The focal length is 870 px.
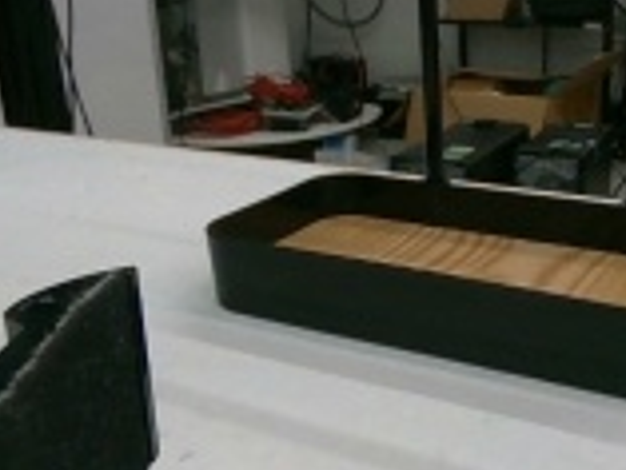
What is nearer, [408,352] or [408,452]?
[408,452]

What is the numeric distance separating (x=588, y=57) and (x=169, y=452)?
10.357ft

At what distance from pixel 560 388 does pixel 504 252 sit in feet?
0.317

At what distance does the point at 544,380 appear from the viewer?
0.265 meters

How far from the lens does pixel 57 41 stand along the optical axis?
1.542m

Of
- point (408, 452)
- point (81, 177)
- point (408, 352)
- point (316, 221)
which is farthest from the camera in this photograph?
point (81, 177)

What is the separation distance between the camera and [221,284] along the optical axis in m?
0.334

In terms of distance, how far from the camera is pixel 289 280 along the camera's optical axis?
31.4cm

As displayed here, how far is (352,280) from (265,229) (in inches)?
3.27

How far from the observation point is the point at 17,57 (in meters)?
1.498

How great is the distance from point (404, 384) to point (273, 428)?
0.045 meters

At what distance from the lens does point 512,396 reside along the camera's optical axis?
10.18 inches

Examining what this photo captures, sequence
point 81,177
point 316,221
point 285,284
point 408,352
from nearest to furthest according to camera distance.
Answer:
point 408,352 < point 285,284 < point 316,221 < point 81,177

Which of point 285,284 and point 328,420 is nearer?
point 328,420

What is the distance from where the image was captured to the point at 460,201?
0.374 meters

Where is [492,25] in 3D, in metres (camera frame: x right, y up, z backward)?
(0.667, 0.769, -3.176)

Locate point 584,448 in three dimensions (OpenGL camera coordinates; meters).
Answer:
(0.075, -0.059, -0.229)

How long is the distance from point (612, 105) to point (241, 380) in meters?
2.819

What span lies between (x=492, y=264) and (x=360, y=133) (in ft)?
9.786

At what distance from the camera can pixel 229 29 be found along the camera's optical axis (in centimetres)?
320.7

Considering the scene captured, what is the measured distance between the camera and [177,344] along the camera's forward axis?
0.313m

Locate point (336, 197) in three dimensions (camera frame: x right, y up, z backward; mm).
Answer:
(12, 17, -403)

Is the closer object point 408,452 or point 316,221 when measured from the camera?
point 408,452
